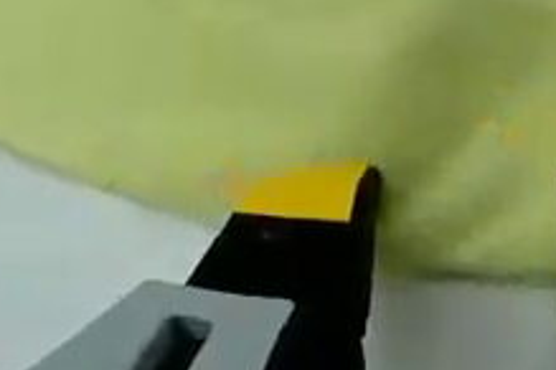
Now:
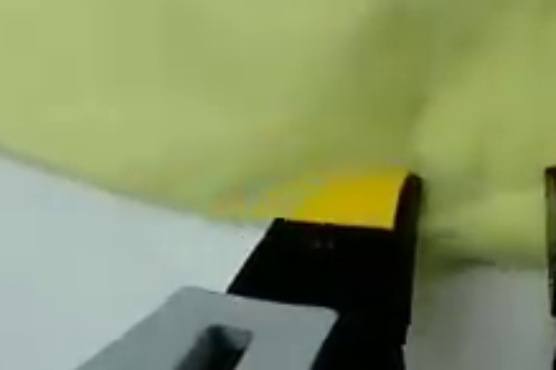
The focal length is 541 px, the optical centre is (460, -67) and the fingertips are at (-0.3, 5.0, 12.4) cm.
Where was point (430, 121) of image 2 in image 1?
[463, 141]
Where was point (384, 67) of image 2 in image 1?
[420, 89]
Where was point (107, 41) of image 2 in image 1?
[141, 57]
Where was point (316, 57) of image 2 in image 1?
[352, 77]
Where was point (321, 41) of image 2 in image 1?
[356, 62]
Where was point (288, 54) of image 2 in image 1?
[324, 74]
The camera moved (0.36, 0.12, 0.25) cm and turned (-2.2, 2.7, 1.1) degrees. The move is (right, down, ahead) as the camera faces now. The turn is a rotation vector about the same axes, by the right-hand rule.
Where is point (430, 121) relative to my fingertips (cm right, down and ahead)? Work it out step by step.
Match in image 1: (463, 141)
Lens distortion: too large to triangulate
Estimated depth ≈ 12.9 cm
Right of the camera ≈ -0.7 cm
Down from the camera ≈ 4.7 cm
From the fingertips = (right, down, depth) - fingertips = (-0.7, 4.7, 12.9) - (-0.3, 5.0, 12.4) = (-0.4, -0.3, 0.5) cm
Is that point where the fingertips would close? yes
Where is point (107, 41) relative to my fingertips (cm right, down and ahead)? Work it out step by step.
Match in image 1: (141, 57)
Lens distortion: too large to triangulate
Estimated depth ≈ 13.8 cm
Right of the camera ≈ -10.8 cm
Down from the camera ≈ 3.3 cm
From the fingertips = (right, down, depth) - fingertips = (-10.8, 3.3, 13.8) - (-0.3, 5.0, 12.4) = (-10.5, -1.7, 1.4) cm
Is that point where the fingertips would close? no
